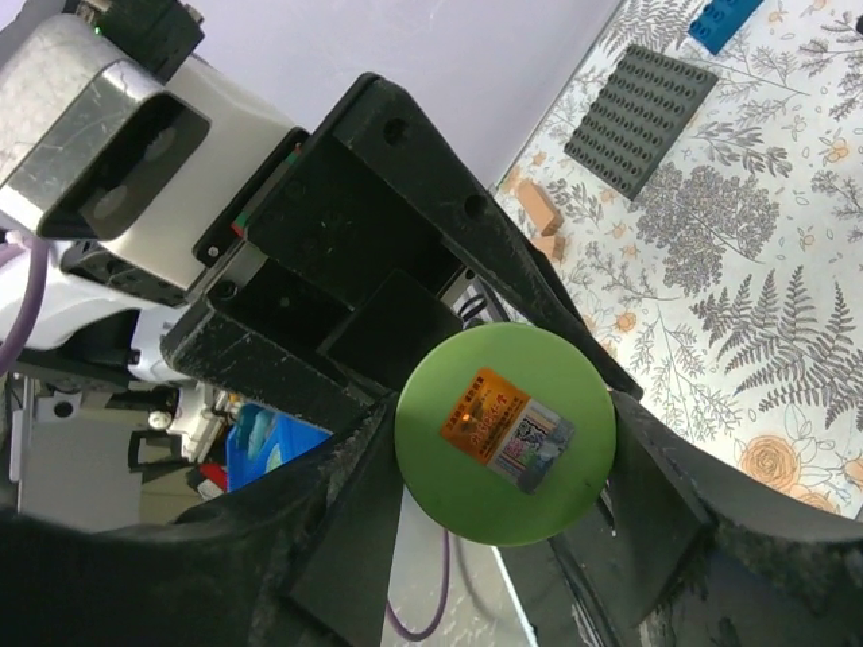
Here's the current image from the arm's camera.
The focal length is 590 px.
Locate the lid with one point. <503, 432>
